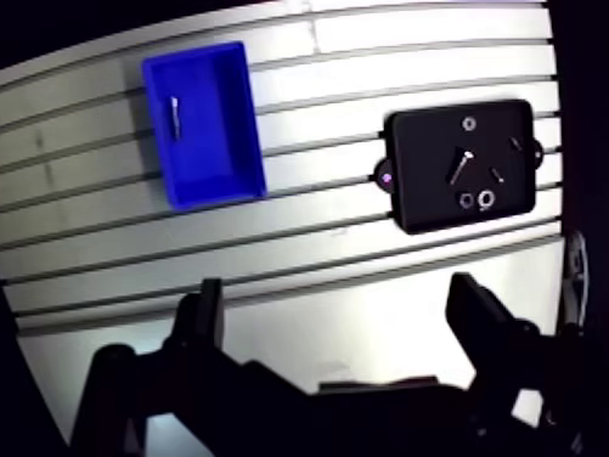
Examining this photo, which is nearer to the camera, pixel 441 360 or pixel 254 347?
pixel 254 347

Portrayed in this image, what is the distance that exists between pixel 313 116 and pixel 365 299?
24.1cm

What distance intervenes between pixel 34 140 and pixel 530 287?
0.701 meters

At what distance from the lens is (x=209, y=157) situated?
0.523 meters

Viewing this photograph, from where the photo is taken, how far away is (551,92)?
0.552 m

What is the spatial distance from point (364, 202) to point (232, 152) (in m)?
0.169

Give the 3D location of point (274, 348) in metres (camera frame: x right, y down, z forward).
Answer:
(-0.039, 0.158, 0.602)

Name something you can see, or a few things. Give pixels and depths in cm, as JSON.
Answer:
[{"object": "black tray", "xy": [418, 195], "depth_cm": 56.7}, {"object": "blue bin", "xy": [220, 137], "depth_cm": 51.8}]

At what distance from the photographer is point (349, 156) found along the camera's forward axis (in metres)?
0.547

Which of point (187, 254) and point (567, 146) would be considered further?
point (567, 146)

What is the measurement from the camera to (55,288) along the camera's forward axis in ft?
1.795

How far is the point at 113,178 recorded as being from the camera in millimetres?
518

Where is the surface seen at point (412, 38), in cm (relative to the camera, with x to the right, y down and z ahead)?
(13.2, -22.5, 51.3)

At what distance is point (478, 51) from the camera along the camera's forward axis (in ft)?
1.723

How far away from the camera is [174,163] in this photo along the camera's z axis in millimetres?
512

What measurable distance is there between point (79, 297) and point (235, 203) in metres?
0.242

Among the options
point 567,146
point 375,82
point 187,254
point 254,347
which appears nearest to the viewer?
point 375,82

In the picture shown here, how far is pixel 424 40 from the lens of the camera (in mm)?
515
